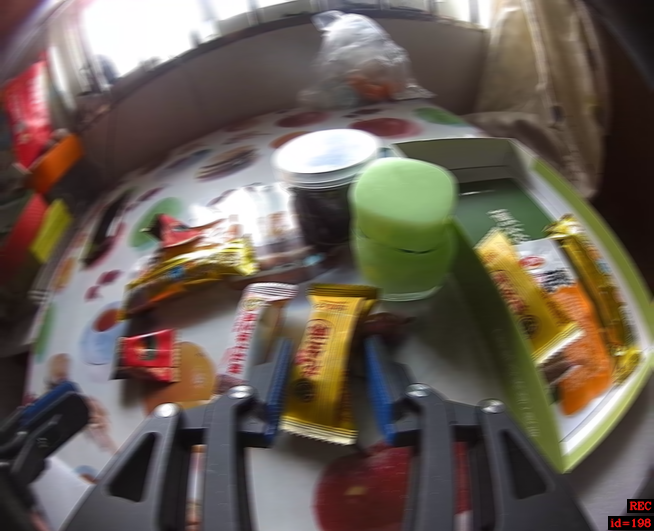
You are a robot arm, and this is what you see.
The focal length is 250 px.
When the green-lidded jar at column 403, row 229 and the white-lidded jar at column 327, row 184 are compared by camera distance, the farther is the white-lidded jar.
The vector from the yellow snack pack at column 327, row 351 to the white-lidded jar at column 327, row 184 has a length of 90 mm.
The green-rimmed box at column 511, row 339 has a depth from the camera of 89 mm.
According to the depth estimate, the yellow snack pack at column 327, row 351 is 110 mm from the camera.
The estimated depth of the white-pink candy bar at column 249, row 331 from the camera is 122 mm.
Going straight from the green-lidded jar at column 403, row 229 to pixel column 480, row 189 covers 151 mm.
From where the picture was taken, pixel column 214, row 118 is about 449 mm away.
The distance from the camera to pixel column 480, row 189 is 185 mm.
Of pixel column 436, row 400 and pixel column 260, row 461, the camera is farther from pixel column 260, row 461.
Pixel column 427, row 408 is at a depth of 68 mm.
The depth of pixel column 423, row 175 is 105 mm.
